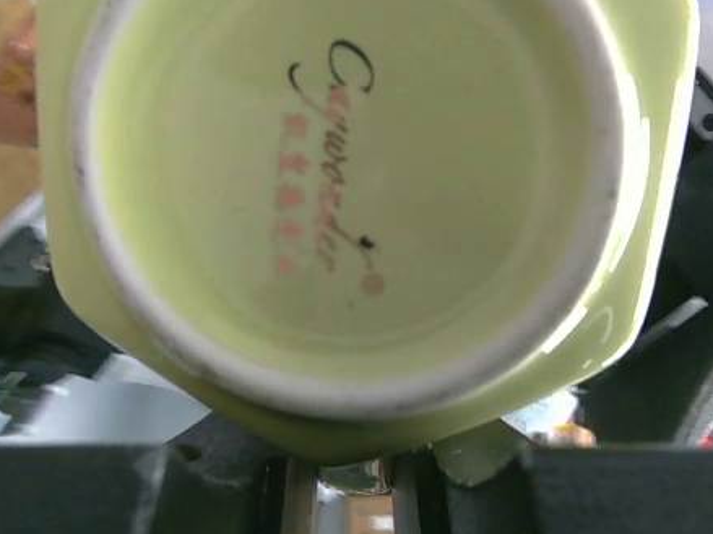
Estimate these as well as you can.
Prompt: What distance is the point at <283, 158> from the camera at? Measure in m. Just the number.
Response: 0.074

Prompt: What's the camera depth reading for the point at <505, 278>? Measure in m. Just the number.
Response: 0.073

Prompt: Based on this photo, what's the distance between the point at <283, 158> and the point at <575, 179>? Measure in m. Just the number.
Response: 0.033

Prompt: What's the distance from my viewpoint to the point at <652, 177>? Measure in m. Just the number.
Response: 0.074

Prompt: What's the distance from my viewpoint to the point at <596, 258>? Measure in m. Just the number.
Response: 0.068

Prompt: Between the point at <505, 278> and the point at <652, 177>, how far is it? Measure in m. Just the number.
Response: 0.022

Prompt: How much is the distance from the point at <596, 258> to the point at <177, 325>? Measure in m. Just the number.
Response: 0.047

